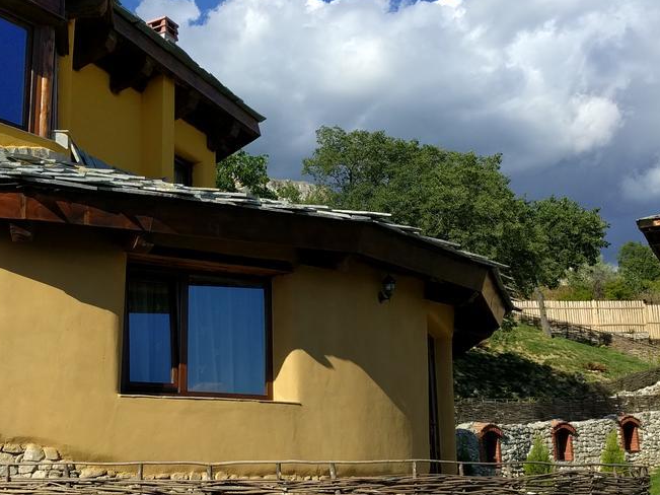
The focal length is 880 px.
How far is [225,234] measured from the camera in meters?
9.19

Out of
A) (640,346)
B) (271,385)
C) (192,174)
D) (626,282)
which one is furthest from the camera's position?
(626,282)

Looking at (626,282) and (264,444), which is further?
(626,282)

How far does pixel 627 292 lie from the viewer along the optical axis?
6151 centimetres

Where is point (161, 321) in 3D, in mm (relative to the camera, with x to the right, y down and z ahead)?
(-1871, 816, 9595)

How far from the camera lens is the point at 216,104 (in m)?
15.9

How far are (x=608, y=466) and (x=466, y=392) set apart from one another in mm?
28626

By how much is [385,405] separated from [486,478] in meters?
1.69

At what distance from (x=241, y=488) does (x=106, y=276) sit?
2.60m

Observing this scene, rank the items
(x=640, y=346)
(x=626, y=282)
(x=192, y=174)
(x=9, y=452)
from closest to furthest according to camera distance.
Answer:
1. (x=9, y=452)
2. (x=192, y=174)
3. (x=640, y=346)
4. (x=626, y=282)

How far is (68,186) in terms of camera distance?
26.8ft

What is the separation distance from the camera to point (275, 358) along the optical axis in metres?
9.92

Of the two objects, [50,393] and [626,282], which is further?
[626,282]

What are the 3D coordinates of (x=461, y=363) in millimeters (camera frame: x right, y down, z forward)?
(6172, 5501, 41939)

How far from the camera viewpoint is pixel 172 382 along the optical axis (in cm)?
947

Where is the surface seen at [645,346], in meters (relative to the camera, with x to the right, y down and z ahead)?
(17.87, 5.68, 51.63)

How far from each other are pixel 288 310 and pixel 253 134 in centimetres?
808

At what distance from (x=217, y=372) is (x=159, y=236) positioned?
5.48 ft

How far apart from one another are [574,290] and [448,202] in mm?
20442

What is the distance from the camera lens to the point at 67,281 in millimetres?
8687

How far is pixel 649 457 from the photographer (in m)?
31.2

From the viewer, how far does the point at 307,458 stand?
9.60 metres
